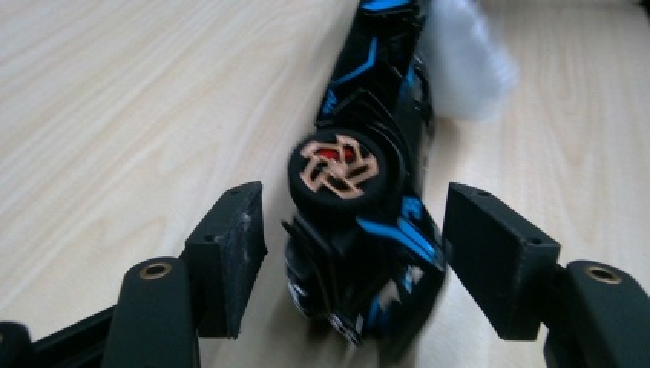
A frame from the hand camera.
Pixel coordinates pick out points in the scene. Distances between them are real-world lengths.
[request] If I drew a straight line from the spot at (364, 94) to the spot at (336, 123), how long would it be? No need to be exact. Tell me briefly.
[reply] The distance is about 12 mm.
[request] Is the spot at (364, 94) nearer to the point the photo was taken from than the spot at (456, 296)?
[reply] Yep
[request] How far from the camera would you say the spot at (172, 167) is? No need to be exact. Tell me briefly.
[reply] Estimated at 148 mm.
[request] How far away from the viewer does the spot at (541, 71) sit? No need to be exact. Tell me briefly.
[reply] It's about 205 mm away.
